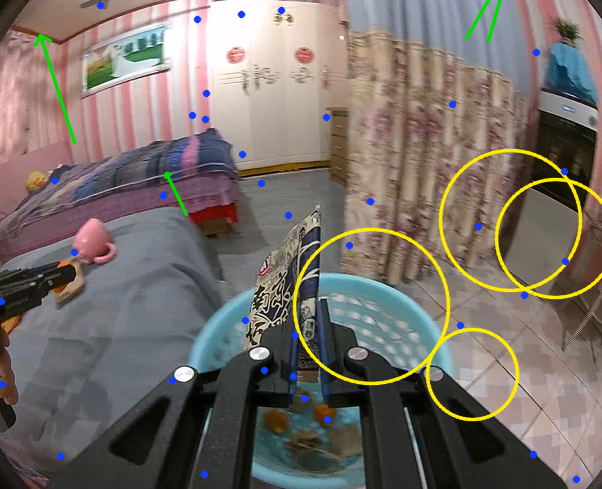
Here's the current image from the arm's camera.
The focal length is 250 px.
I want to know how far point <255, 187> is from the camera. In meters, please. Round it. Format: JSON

{"result_m": 2.3}

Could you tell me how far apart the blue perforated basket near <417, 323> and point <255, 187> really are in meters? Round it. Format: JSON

{"result_m": 2.2}

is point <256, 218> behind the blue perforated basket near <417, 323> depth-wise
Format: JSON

{"result": true}

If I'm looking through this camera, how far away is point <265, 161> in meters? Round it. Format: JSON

{"result_m": 2.6}

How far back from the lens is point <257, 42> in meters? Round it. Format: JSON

{"result_m": 1.9}

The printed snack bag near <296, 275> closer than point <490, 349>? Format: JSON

{"result": true}

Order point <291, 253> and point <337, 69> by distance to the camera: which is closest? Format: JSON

{"result": "point <291, 253>"}

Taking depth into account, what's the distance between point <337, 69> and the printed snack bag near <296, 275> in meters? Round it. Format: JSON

{"result_m": 3.0}

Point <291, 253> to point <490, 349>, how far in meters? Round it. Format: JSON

{"result_m": 1.0}

